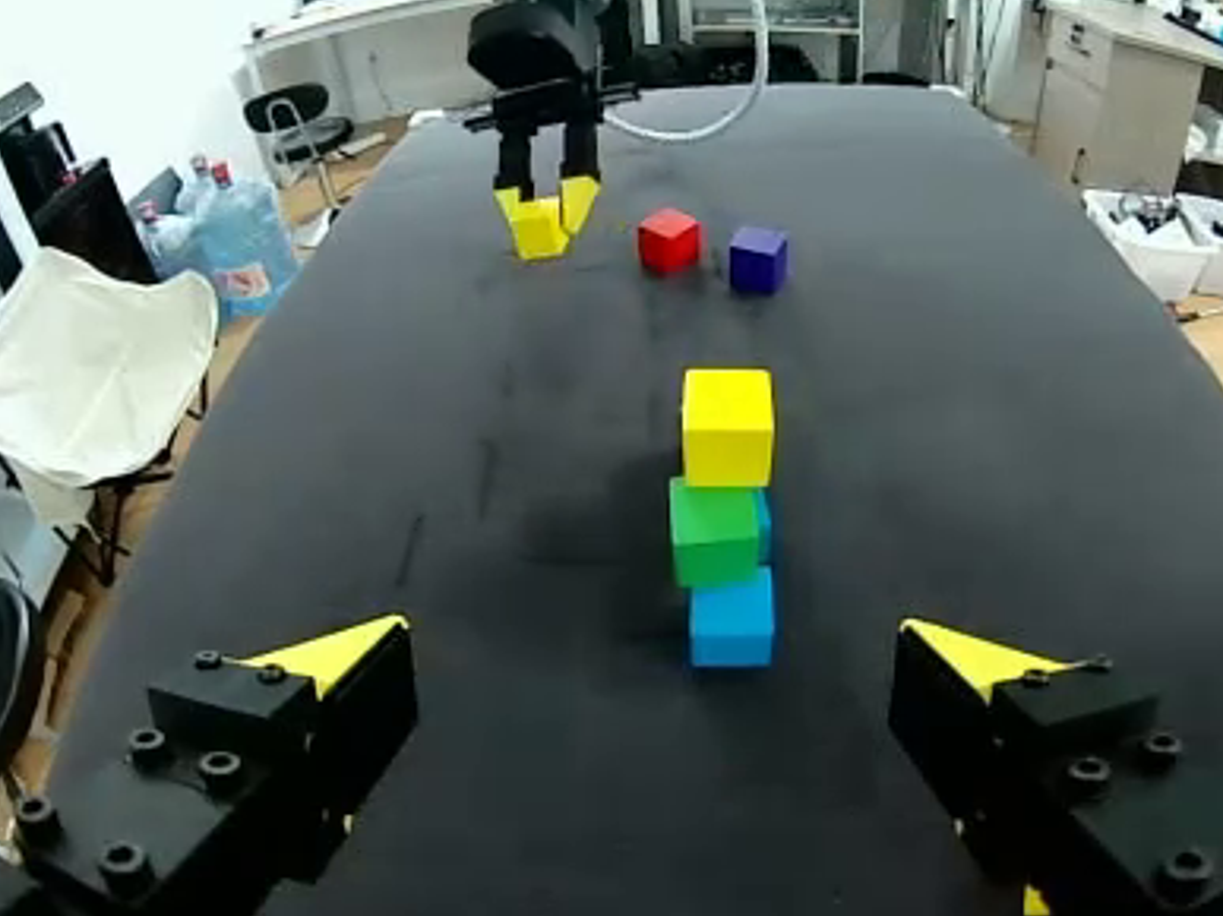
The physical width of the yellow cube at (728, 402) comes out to 3 cm.
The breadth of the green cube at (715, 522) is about 3 cm.
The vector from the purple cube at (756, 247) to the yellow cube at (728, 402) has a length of 21 cm.
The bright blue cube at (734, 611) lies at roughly 23 cm from the camera.
